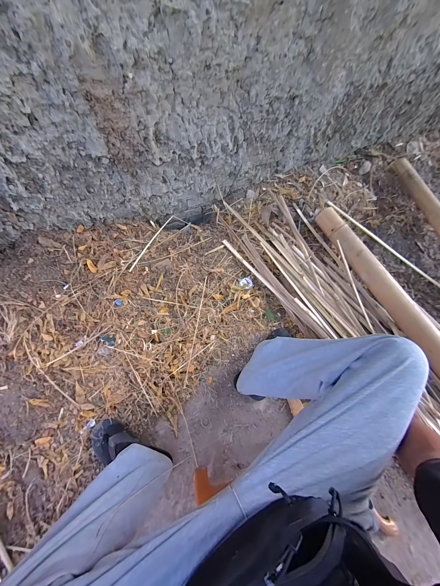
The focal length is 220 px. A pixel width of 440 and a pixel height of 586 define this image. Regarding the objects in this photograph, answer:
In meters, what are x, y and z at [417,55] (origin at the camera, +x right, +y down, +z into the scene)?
(0.703, -0.846, 0.772)

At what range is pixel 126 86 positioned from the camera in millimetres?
537

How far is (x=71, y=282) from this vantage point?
785mm

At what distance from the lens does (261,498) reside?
0.36 m

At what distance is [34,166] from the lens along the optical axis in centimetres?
62.2

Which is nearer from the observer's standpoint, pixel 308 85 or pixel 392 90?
pixel 308 85

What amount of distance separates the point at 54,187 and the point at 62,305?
38.5 centimetres

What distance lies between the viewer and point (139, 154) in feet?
2.26

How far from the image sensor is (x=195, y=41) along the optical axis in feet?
1.68

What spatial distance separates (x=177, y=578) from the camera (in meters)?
0.31

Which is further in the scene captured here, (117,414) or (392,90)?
(392,90)

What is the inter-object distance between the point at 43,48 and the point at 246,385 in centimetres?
92.4

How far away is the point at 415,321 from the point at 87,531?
103.5 centimetres

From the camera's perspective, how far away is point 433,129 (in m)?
1.12

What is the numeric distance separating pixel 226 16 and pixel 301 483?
3.218 feet

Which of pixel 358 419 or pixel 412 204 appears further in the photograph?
pixel 412 204

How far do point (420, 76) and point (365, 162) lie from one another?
308 millimetres

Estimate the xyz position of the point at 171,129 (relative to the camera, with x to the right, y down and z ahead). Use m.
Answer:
(-0.149, -0.504, 0.664)

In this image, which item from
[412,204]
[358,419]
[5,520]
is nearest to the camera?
[358,419]

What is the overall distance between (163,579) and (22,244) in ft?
3.20

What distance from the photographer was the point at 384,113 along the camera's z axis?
3.121 feet

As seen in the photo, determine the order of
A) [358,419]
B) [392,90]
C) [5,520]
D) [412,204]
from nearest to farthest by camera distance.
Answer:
[358,419]
[5,520]
[392,90]
[412,204]

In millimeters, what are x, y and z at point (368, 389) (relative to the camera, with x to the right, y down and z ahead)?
(277, 181, 404)
